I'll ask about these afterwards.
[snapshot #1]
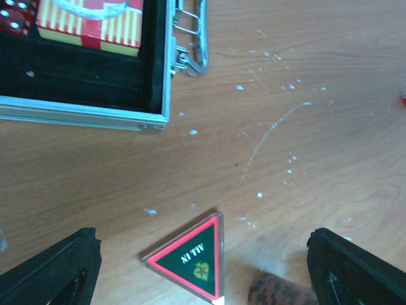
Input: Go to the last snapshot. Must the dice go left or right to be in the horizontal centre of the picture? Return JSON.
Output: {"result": "right"}
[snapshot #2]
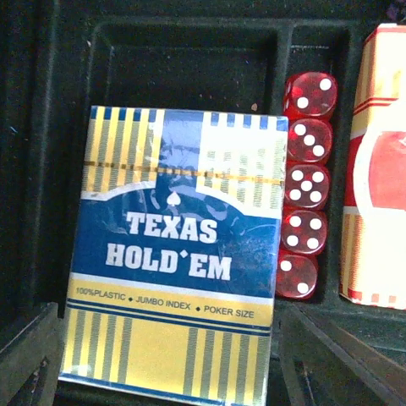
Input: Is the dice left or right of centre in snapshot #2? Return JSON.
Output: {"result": "right"}
